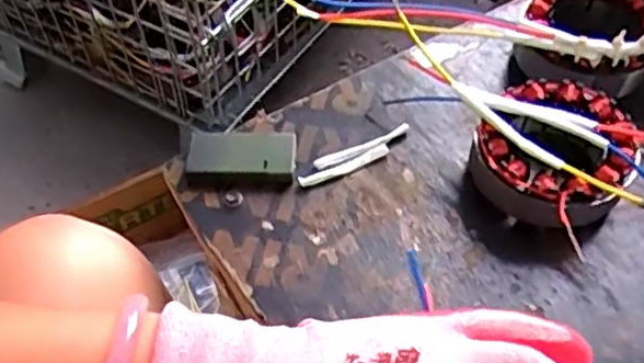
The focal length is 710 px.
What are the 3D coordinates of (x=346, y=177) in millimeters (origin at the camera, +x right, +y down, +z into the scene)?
(14, -2, 439)

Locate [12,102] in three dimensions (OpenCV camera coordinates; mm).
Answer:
(-577, -147, 1286)

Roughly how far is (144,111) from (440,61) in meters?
0.755

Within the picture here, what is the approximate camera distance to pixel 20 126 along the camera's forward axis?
1249 mm

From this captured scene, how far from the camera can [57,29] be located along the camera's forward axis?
115.5cm

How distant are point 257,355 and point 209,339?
20 millimetres

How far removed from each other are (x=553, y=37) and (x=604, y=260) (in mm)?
140

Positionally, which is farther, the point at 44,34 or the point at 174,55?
the point at 44,34

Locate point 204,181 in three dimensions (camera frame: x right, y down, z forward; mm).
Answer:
(-74, 0, 435)

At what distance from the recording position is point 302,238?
0.414 metres

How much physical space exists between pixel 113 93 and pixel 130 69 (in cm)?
8.5

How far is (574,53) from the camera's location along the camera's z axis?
44.8cm

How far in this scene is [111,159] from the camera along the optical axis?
48.48 inches

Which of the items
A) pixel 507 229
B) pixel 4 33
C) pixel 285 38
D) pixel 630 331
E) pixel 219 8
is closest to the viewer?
pixel 630 331

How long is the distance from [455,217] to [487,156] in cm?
4.1

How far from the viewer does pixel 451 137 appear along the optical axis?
0.465 meters

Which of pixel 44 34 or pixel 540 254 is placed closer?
pixel 540 254

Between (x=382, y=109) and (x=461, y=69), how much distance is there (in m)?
0.066

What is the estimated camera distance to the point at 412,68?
0.493 metres

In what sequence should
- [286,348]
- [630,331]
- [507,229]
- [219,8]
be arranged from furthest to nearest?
1. [219,8]
2. [507,229]
3. [630,331]
4. [286,348]

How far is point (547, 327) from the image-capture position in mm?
293

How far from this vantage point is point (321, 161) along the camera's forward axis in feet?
1.448

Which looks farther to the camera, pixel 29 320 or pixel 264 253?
pixel 264 253
